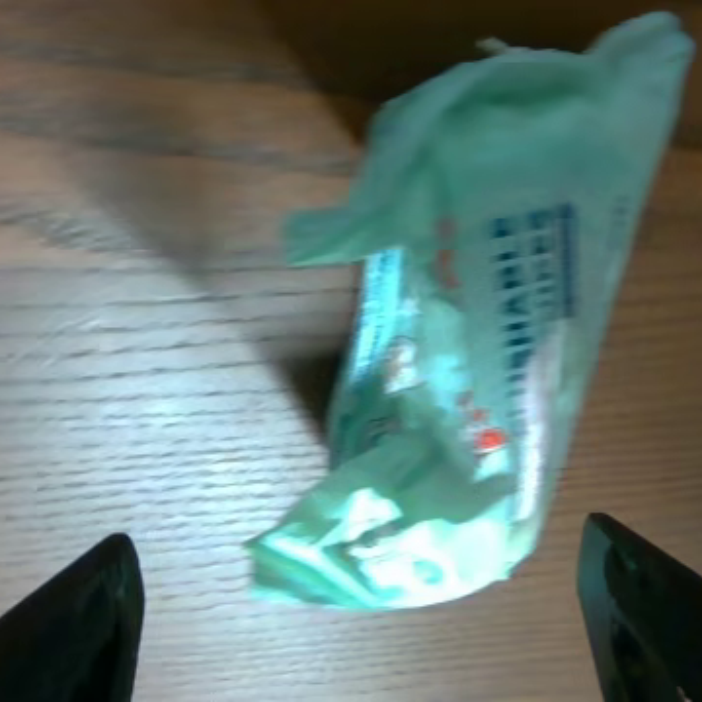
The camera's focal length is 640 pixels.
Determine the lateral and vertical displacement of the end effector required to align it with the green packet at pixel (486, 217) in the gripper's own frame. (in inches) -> Right by 0.8 inches, up by 2.0 inches
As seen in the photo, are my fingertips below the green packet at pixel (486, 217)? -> Yes
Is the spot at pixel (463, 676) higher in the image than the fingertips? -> No
